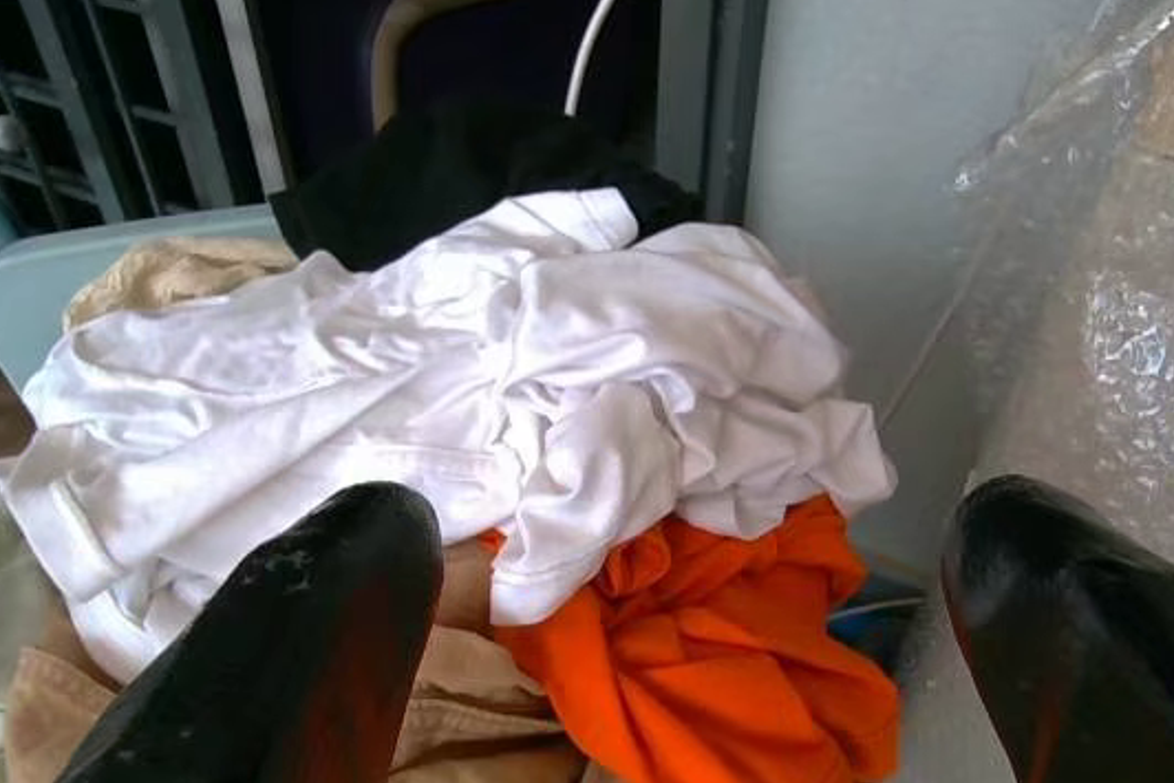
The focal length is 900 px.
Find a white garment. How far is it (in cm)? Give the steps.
Location: (570, 389)
Opposite edges: (37, 552), (820, 321)
Size in the image = √((820 − 37)² + (552 − 321)²) = 816 px
Physical size ≈ 27.4 cm
Distance = focal length × physical size ÷ size in the image = 900 × 27.4 ÷ 816 = 30.2 cm
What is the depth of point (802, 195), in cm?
87.9
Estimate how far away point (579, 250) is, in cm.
38.7
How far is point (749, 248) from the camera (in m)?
0.403
